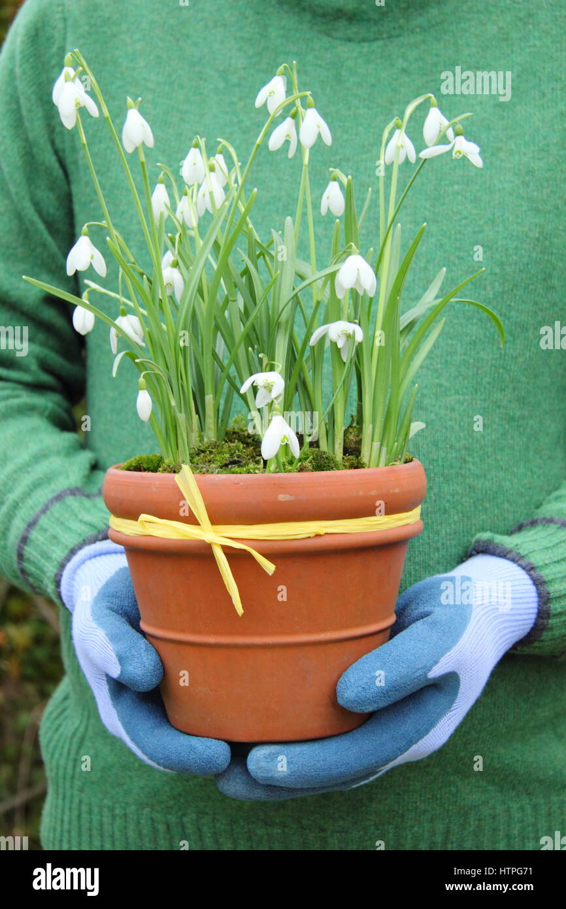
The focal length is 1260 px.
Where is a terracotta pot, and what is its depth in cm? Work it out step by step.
Location: (280, 607)
Opposite edges: (165, 697), (419, 463)
Size in pixels = √((419 - 165)² + (697 - 463)²) = 345 px
True size ≈ 18.3 cm
Distance = focal length · true size / size in pixels = 1260 · 18.3 / 345 = 66.8 cm
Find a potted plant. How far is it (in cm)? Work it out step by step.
Location: (293, 399)
Opposite edges: (272, 737), (277, 72)
Size in pixels = √((277 - 272)² + (737 - 72)²) = 665 px
True size ≈ 35.8 cm
Distance = focal length · true size / size in pixels = 1260 · 35.8 / 665 = 67.8 cm
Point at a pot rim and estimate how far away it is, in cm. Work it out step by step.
Location: (278, 477)
Opposite edges: (106, 471), (423, 471)
Size in pixels = 423 - 106 = 317 px
True size ≈ 16.4 cm
Distance = focal length · true size / size in pixels = 1260 · 16.4 / 317 = 65.2 cm
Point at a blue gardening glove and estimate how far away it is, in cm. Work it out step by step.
Location: (405, 685)
Opposite edges: (258, 800), (528, 576)
Size in pixels = √((528 - 258)² + (800 - 576)²) = 351 px
True size ≈ 19.3 cm
Distance = focal length · true size / size in pixels = 1260 · 19.3 / 351 = 69.3 cm
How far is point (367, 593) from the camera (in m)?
0.675
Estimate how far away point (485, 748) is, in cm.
84.3
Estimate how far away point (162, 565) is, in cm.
66.7
